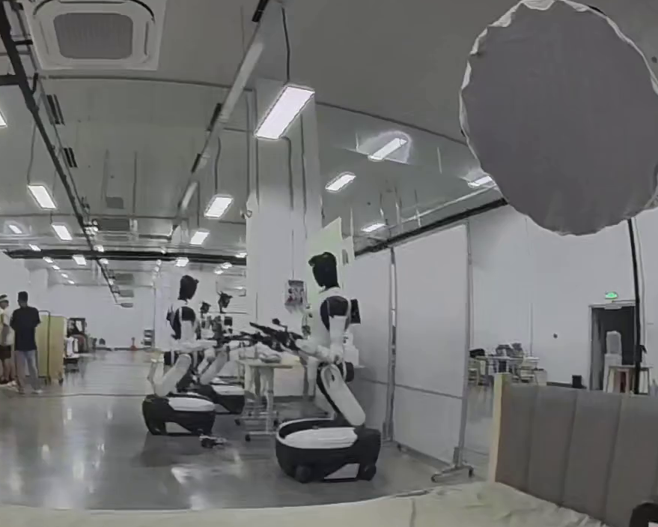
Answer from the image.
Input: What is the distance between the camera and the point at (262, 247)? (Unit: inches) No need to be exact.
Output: 265 in
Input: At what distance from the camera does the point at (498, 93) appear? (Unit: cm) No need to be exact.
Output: 155 cm
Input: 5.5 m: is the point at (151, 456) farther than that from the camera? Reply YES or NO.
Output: NO
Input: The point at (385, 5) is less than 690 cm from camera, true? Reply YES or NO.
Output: YES
